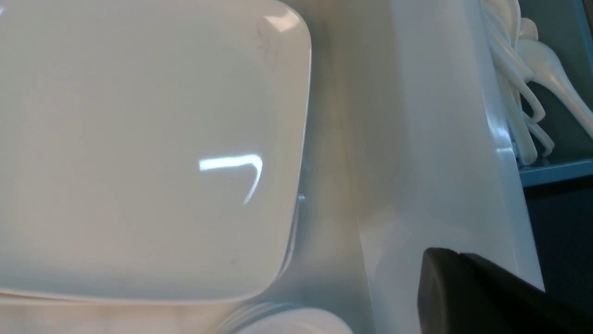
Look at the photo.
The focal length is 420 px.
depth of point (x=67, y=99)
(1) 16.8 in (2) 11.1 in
(2)
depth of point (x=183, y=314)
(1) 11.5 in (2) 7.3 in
(1)
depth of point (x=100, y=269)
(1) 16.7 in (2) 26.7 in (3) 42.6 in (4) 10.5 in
(4)
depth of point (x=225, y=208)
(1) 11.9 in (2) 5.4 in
(1)
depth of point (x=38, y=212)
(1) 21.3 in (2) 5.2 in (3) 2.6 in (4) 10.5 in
(4)
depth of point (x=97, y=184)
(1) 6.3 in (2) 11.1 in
(2)
